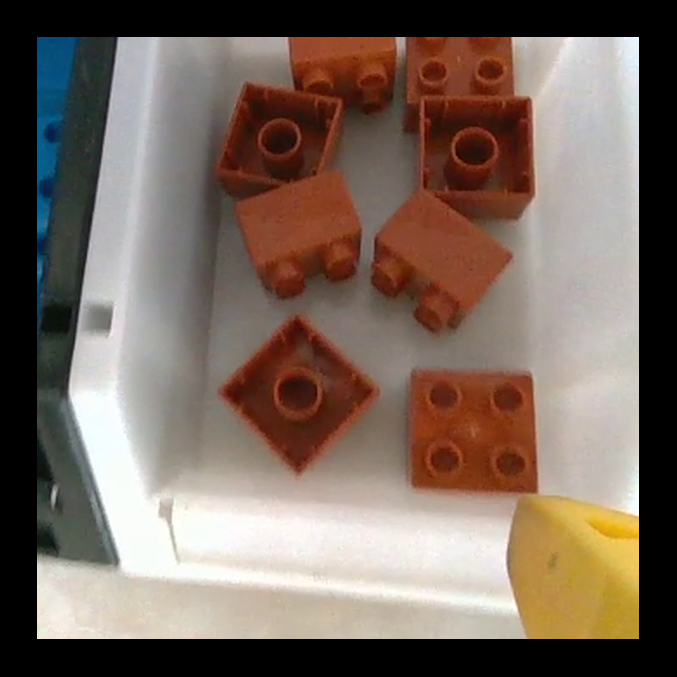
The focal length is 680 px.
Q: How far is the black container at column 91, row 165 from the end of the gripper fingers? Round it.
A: 9 centimetres
